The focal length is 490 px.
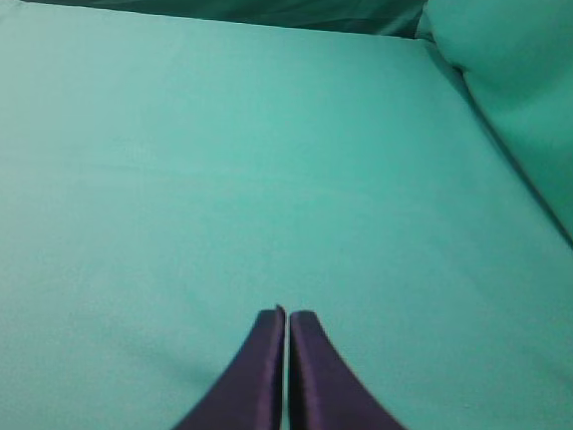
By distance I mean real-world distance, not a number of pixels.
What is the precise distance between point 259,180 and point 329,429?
1.053 ft

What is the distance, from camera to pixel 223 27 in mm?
635

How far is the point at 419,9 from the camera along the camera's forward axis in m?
0.674

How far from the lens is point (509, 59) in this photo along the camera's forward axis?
43.5cm

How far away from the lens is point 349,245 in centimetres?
33.4

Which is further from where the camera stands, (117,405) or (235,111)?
(235,111)

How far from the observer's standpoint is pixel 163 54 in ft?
1.826

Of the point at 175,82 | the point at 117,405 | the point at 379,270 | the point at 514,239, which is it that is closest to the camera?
the point at 117,405

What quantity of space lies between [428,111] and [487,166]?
9.9 cm

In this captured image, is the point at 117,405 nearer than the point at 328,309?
Yes

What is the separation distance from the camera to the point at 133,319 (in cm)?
27.7

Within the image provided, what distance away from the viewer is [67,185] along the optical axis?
14.31 inches

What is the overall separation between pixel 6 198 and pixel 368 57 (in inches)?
16.59

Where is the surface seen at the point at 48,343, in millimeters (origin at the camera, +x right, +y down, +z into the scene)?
(-125, 68, 262)

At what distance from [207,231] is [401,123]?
0.772 feet

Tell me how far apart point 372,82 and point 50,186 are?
13.55 inches

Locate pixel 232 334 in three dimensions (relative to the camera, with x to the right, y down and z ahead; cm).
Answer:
(-3.0, 6.6, 27.4)

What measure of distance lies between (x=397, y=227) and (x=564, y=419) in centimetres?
15.1

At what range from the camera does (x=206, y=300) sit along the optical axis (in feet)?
0.953

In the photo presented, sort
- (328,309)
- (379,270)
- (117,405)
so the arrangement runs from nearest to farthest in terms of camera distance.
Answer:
(117,405) < (328,309) < (379,270)

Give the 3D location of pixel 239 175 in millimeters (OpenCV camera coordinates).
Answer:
(-37, -32, 388)

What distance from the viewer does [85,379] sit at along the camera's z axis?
0.814 feet

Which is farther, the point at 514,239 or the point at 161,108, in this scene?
the point at 161,108
